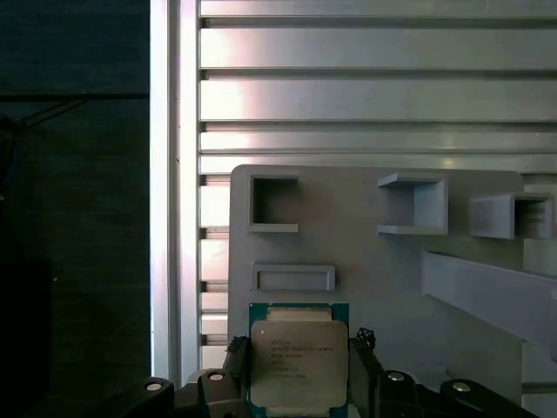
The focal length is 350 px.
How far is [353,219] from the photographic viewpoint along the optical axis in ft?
0.83

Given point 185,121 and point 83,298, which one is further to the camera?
point 83,298

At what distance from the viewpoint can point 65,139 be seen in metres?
1.09

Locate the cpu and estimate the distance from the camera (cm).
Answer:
[298,360], 15.1 cm

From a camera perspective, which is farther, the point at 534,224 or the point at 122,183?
the point at 122,183

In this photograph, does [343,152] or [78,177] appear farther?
[78,177]

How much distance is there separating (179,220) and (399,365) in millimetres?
195

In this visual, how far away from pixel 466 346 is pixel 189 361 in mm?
206

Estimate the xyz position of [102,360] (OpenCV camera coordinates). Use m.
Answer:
(-0.553, 0.464, 1.077)

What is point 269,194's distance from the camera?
253 mm

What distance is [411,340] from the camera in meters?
0.25

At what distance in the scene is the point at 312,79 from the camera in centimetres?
26.0

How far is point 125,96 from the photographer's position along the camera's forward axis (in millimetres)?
1068

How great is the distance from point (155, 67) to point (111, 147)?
0.94 m

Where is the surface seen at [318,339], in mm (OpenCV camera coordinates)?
(18, 55, 152)

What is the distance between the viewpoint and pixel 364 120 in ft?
0.85

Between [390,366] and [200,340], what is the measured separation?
142mm

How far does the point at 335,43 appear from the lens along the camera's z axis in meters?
0.26
